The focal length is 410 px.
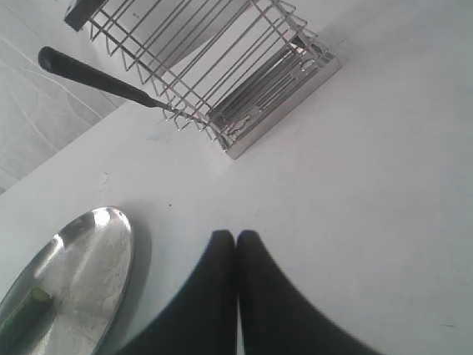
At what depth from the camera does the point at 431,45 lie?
363mm

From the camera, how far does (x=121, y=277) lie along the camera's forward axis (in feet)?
1.400

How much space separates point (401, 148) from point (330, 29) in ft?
0.754

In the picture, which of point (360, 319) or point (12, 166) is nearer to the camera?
point (360, 319)

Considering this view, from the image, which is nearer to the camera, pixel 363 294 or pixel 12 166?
pixel 363 294

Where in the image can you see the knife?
(93, 77)

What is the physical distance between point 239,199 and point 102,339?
17.7 centimetres

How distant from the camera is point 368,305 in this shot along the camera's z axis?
259mm

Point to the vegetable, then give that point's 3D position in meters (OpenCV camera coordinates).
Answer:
(13, 327), at (-0.247, 0.165, 0.465)

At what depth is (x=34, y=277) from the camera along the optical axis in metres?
0.548

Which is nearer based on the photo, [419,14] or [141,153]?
[419,14]

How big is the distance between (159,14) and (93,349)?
22.29 inches

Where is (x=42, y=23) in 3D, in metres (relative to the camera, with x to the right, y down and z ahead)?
(-0.356, -0.282, 0.738)

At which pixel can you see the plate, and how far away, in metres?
[68,289], 0.479 metres

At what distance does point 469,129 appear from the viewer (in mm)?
289

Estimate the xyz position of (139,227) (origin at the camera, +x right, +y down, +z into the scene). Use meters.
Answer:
(-0.114, 0.058, 0.481)

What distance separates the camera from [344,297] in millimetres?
272

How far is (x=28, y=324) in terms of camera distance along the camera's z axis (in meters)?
0.468

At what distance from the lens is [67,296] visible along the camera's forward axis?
18.52 inches

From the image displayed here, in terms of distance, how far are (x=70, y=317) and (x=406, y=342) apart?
33.9 cm
